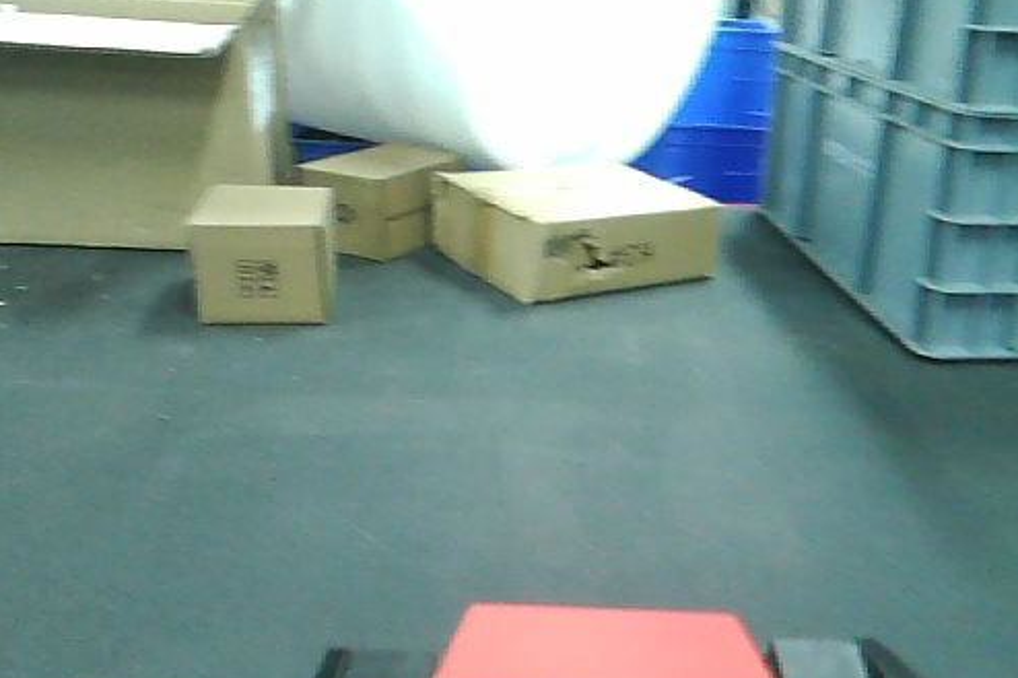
**Question:** To keep the cardboard boxes near x=262, y=250 in the shot while discarding one half, right or left, which half goes?
**Answer:** Right

**Question:** Does the left half of the photo contain more or less of the cardboard boxes near x=262, y=250 than the right half?
**Answer:** More

